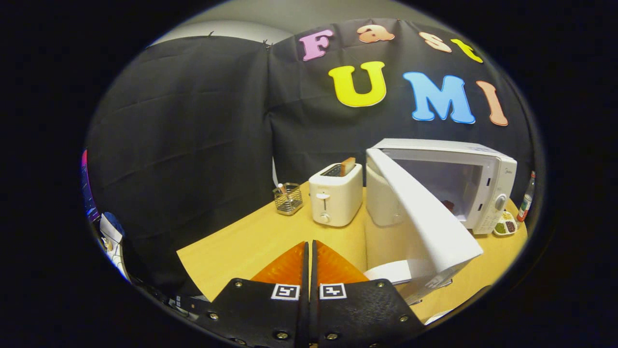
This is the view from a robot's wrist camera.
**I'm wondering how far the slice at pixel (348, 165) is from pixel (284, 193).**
Approximately 8.4 inches.

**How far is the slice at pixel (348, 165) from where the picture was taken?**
Around 17.3 inches.

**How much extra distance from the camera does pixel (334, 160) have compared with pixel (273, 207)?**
by 8.9 inches

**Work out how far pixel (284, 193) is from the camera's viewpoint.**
I'd estimate 18.9 inches.

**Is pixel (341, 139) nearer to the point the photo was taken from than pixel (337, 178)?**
no

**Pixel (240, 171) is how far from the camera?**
Approximately 30.6 inches.

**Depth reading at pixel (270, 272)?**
About 3.4 inches from the camera.

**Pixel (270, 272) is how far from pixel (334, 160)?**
The distance is about 31.2 inches.

